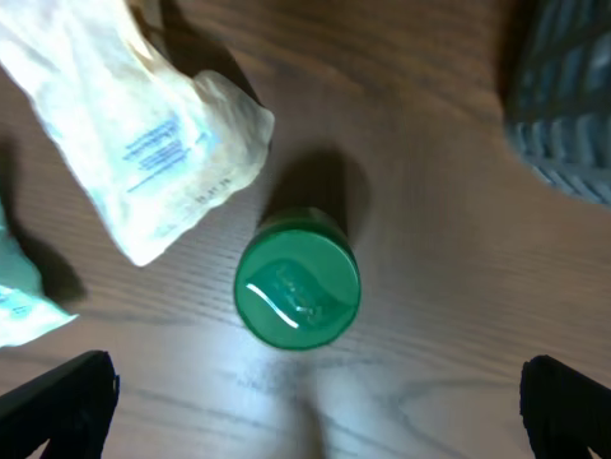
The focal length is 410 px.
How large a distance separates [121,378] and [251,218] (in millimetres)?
156

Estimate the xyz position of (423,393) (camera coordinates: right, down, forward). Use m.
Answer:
(0.091, 0.126, 0.314)

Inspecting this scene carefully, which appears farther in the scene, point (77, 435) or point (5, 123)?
point (5, 123)

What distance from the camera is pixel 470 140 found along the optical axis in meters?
0.28

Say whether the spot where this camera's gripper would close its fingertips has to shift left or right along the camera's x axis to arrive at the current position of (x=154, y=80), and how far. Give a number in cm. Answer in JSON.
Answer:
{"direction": "left", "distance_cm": 8.4}

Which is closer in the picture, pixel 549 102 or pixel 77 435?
pixel 77 435

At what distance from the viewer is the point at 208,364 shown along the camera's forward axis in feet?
1.01

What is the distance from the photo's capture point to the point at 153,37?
265mm

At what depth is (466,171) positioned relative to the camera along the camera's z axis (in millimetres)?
282

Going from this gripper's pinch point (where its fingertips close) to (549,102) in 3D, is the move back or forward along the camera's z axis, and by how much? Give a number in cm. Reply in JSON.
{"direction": "forward", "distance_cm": 9.6}

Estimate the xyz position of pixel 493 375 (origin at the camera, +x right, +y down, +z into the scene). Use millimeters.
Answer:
(145, 112, 312)

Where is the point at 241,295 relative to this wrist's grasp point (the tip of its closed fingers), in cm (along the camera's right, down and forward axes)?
(-3.5, -0.1, 11.5)

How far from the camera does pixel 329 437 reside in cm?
32.2

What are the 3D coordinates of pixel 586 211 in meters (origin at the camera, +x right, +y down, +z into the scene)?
(0.201, -0.013, 0.287)

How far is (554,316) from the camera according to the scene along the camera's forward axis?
0.993 feet

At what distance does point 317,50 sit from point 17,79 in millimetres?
192

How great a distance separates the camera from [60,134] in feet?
0.89

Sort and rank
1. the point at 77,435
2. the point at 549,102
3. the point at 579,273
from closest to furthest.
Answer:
the point at 77,435, the point at 549,102, the point at 579,273

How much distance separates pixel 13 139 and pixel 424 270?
0.29m

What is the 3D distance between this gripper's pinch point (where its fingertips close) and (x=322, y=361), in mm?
223

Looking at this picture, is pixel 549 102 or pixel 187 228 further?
pixel 187 228

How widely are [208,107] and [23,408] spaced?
0.603ft

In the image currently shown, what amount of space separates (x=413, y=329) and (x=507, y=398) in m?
0.10

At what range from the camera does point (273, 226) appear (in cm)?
21.8

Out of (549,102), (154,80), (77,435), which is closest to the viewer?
(77,435)

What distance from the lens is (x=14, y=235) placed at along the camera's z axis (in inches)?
11.36

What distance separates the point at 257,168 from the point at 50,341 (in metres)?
0.20
